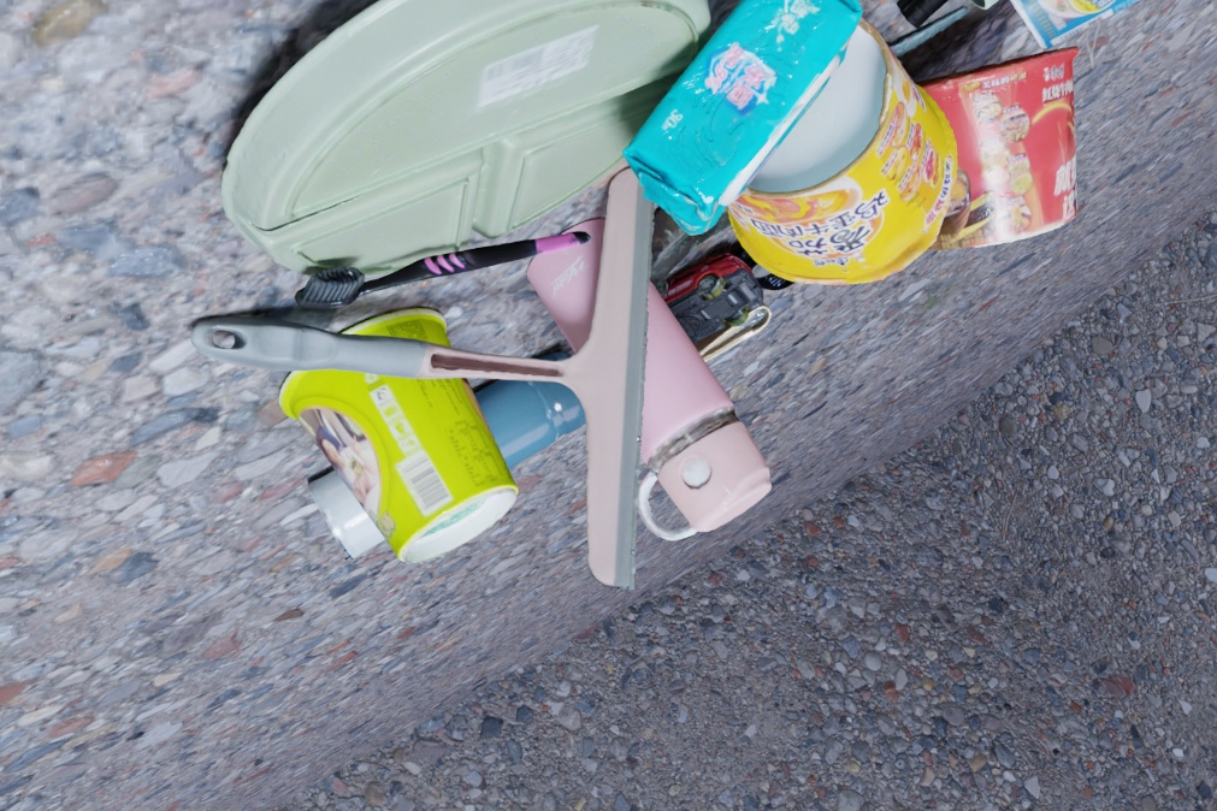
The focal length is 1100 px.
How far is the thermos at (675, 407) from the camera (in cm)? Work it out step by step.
Opposite edges: (568, 229), (730, 521)
Real span across the view ≈ 20.7 cm
Span in the image = √((730 - 568)² + (521 - 229)²) = 334 px
Distance = focal length × real span / span in the image = 1100 × 20.7 / 334 = 68.2 cm
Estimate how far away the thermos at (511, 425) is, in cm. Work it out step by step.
Opposite edges: (313, 502), (570, 354)
Real span across the view ≈ 21.9 cm
Span in the image = √((570 - 313)² + (502 - 354)²) = 297 px
Distance = focal length × real span / span in the image = 1100 × 21.9 / 297 = 81.1 cm
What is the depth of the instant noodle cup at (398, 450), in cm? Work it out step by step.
Opposite edges: (346, 330), (444, 554)
Real span across the view ≈ 14.7 cm
Span in the image = √((444 - 346)² + (554 - 330)²) = 244 px
Distance = focal length × real span / span in the image = 1100 × 14.7 / 244 = 66.3 cm
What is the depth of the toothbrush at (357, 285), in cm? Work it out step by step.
Opposite edges: (302, 287), (583, 243)
Real span across the view ≈ 14.2 cm
Span in the image = √((583 - 302)² + (287 - 243)²) = 284 px
Distance = focal length × real span / span in the image = 1100 × 14.2 / 284 = 55.0 cm
